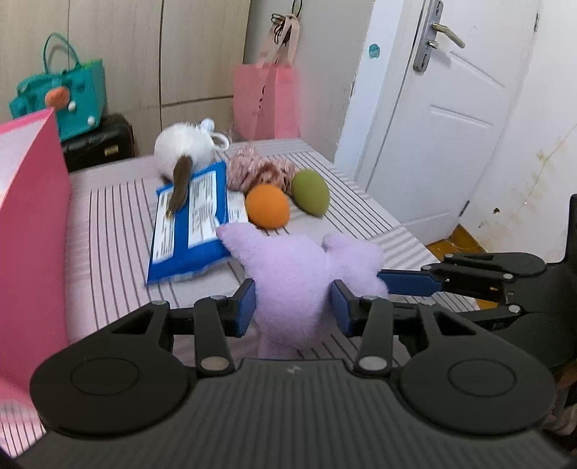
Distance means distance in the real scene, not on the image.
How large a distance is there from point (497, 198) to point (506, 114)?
1.419 feet

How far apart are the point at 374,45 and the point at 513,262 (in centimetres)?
53.0

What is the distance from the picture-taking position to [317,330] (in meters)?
0.15

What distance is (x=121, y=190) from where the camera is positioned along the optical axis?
275 mm

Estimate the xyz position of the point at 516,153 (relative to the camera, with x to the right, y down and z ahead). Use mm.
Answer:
(1072, -332, 913)

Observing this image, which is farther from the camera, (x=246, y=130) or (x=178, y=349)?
(x=246, y=130)

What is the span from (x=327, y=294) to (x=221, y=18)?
106.7cm

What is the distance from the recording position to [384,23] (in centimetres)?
44.1

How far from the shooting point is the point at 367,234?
0.29 meters

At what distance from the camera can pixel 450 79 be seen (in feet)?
2.00

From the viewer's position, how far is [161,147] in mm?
264

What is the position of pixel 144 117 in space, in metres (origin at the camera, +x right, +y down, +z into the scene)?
(-0.567, -0.409, 0.872)

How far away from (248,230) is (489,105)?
1101 millimetres

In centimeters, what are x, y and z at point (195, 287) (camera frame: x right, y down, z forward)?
(-7.8, 5.2, 20.4)

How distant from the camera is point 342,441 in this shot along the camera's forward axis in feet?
0.12

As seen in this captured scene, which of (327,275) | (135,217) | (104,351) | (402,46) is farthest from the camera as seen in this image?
(402,46)

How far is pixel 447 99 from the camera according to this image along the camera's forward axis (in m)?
0.66

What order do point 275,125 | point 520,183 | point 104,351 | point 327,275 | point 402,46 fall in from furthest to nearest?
point 520,183
point 275,125
point 402,46
point 327,275
point 104,351

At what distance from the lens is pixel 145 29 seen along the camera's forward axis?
2.126ft

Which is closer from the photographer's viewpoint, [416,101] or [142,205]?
[142,205]

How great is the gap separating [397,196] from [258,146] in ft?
2.04

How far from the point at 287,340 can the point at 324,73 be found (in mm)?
641

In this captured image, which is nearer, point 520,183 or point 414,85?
point 414,85
